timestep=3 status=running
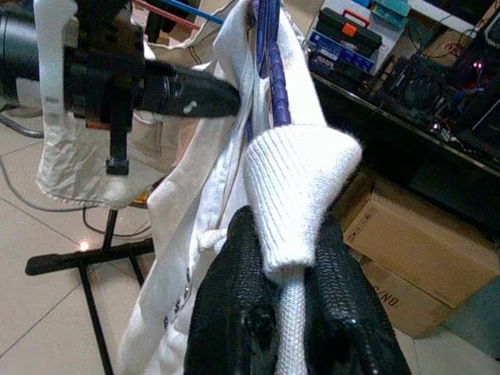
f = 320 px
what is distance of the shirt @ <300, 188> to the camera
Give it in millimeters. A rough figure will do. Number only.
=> 66
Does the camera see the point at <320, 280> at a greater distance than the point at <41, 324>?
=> no
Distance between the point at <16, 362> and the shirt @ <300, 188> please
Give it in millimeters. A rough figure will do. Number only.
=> 971
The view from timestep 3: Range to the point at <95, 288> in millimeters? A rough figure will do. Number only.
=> 911
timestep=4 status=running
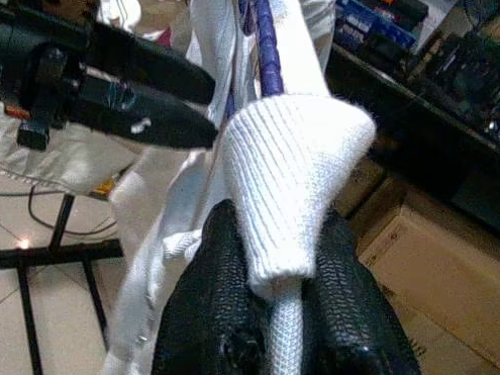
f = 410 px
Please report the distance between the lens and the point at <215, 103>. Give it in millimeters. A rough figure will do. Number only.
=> 219
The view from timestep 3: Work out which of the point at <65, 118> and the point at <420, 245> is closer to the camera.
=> point at <65, 118>
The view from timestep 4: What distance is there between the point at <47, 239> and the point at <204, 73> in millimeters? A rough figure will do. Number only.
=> 953
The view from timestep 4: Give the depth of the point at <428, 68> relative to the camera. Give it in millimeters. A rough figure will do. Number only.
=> 1112
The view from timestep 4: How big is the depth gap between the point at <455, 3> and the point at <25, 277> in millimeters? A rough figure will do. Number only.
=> 303
